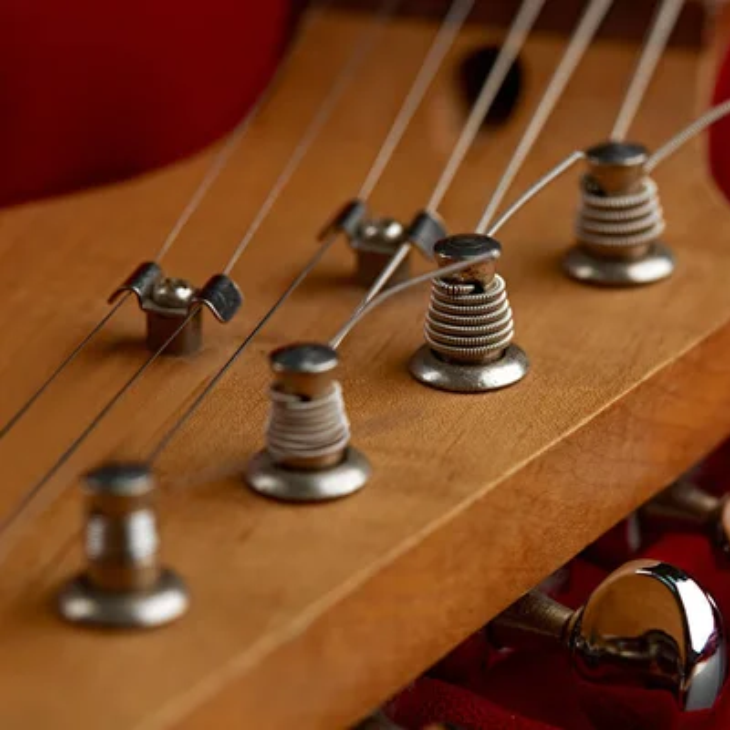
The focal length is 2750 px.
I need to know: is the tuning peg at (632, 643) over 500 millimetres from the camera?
No
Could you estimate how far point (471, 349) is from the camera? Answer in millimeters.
268 millimetres
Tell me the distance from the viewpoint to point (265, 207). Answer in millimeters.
316 millimetres
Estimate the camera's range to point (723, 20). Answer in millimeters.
356 millimetres
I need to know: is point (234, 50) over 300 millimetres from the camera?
Yes
